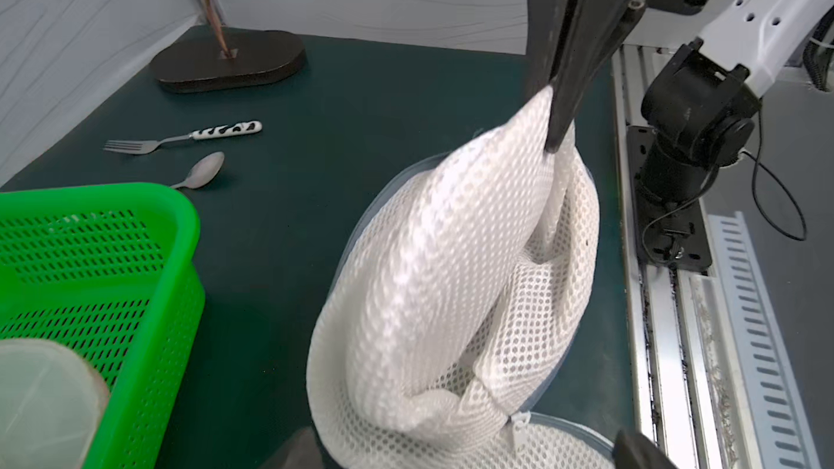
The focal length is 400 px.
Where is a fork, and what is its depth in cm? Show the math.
Location: (246, 128)
Endpoints: (104, 150), (261, 129)
Size in pixels = sqrt((261 - 104)^2 + (150 - 129)^2) = 158 px
Physical size ≈ 19.1 cm
Distance = focal length * physical size / size in pixels = 400 * 19.1 / 158 = 48.4 cm
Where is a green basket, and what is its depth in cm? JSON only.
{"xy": [66, 265], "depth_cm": 35.6}
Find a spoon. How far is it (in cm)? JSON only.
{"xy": [207, 167], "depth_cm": 45.8}
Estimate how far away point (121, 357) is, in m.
0.335
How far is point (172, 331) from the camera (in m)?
0.291
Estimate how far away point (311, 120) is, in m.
0.535
